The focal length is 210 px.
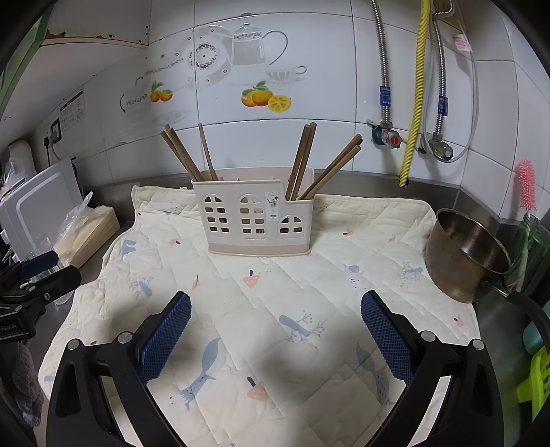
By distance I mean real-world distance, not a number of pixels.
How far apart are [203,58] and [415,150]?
1.641 feet

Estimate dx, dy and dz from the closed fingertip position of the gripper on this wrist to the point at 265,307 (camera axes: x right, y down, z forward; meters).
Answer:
(-0.013, 0.066, 0.154)

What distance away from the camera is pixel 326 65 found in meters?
0.305

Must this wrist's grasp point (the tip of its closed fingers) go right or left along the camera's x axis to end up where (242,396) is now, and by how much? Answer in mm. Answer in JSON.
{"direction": "left", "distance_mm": 35}

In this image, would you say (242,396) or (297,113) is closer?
(242,396)

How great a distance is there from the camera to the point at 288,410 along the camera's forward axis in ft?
0.533

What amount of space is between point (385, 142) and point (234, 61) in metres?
0.335

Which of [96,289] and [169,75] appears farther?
[169,75]

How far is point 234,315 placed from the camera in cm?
27.3

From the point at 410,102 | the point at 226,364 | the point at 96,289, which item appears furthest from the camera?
the point at 410,102

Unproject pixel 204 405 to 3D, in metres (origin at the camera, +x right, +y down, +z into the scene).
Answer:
(-0.075, 0.185, 0.163)

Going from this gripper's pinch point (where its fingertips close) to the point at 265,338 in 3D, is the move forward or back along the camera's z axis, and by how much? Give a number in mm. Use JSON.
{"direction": "forward", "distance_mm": 113}

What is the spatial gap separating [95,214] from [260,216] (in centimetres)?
49.4

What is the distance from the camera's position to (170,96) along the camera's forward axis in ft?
1.177

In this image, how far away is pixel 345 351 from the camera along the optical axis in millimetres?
217

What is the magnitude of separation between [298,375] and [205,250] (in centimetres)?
28.7

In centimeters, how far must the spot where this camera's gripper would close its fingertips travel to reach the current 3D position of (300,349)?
14.4

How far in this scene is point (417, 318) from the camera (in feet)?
0.782

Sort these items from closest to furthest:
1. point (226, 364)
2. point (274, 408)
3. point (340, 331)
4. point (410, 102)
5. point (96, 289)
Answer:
1. point (274, 408)
2. point (226, 364)
3. point (340, 331)
4. point (96, 289)
5. point (410, 102)

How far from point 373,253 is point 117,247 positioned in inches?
21.37

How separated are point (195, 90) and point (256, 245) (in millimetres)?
353

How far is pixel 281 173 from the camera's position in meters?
0.354

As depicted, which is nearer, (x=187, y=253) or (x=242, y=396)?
(x=242, y=396)

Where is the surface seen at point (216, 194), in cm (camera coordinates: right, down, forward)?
(-9.1, -6.1, 31.7)

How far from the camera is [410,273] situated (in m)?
0.313

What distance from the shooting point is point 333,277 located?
325 mm

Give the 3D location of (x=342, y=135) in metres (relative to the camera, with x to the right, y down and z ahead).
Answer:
(0.140, -0.201, 0.385)
